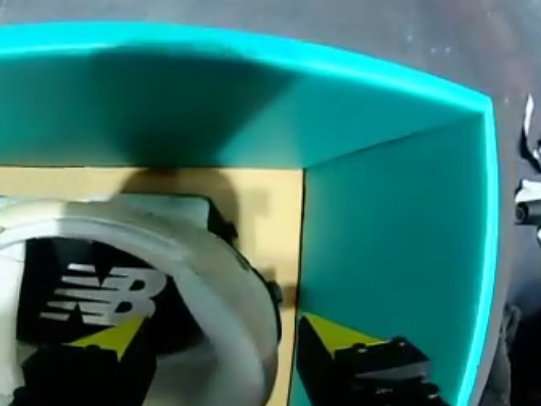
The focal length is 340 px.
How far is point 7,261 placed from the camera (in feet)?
0.280

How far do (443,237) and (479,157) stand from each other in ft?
0.098

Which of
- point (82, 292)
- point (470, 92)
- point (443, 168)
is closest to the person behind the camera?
point (470, 92)

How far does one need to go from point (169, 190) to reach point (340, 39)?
0.169 m

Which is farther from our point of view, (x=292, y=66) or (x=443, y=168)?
(x=443, y=168)

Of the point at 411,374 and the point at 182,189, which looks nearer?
the point at 411,374

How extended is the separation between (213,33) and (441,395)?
0.422 ft

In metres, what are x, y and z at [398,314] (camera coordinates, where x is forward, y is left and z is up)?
(0.125, -0.052, -0.044)

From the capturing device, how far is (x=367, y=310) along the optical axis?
14.5 cm

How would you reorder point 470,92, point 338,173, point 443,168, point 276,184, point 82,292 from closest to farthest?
point 470,92
point 443,168
point 82,292
point 338,173
point 276,184

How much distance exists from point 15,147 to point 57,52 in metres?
0.093

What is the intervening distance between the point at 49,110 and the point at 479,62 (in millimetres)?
387

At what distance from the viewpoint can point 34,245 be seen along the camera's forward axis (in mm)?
121

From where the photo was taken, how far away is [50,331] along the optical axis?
0.409 ft

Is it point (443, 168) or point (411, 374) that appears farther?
point (443, 168)

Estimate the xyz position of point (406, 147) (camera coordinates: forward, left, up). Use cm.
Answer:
(12.3, -5.3, 2.1)

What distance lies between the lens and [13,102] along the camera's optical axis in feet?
0.226

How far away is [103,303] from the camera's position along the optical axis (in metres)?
0.134

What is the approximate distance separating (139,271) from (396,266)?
0.108 metres

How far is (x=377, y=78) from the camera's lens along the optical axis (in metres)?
0.073

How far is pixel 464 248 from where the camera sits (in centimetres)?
9.7

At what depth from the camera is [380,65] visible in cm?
7.4

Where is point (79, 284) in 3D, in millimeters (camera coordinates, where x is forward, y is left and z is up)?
(130, 83, -37)
